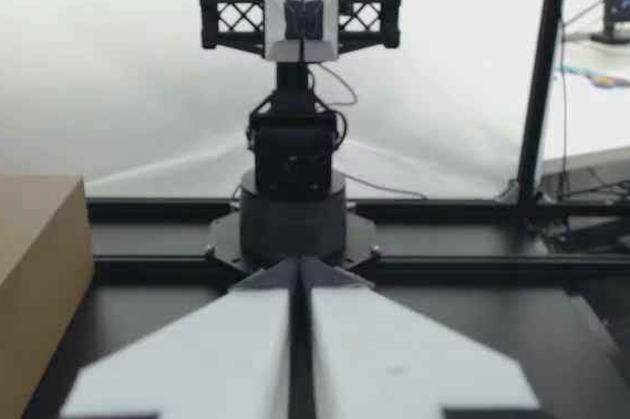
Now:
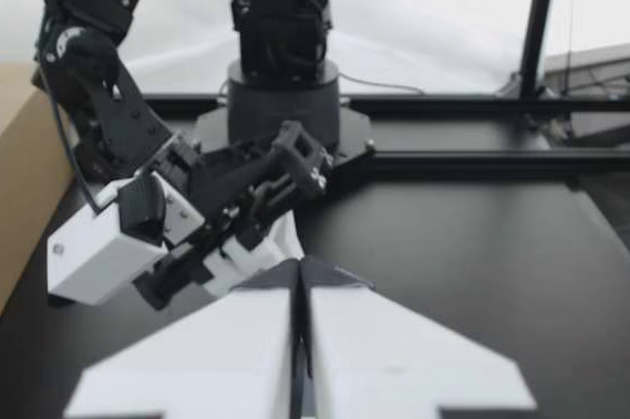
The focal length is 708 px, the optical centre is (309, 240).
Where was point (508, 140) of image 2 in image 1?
[508, 246]
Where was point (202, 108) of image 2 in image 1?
[215, 213]
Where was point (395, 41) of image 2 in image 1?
[399, 148]
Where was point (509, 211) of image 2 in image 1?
[510, 316]
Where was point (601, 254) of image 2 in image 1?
[600, 361]
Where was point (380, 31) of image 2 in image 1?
[384, 139]
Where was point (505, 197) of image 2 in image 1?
[506, 302]
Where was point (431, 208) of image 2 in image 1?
[434, 313]
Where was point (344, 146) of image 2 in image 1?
[351, 252]
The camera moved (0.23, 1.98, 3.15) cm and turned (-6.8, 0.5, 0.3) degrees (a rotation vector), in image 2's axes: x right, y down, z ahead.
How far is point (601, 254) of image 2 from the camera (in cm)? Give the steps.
Match in image 1: (600, 361)
Lens distortion: small
Corrected for the turn = (600, 361) rotated by (6.8, -0.5, -0.3) degrees = (590, 274)
Disparity in y = 274 - 254 = 20 px
Pixels from centre = 274 - 240 = 34 px
Depth = (focal length * move down - pixels from centre * move ahead) / disparity = (708 * 1.98 - 34 * 3.15) / 20 = (1401.84 - 107.1) / 20 = 1294.74 / 20 = 64.7 cm
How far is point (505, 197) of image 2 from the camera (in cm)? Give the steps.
Match in image 1: (506, 302)
Lens distortion: small
Corrected for the turn = (506, 302) rotated by (6.8, -0.5, -0.3) degrees = (499, 217)
Disparity in y = 217 - 197 = 20 px
Pixels from centre = 217 - 240 = -23 px
Depth = (focal length * move down - pixels from centre * move ahead) / disparity = (708 * 1.98 - (-23) * 3.15) / 20 = (1401.84 - (-72.45)) / 20 = 1474.29 / 20 = 73.7 cm
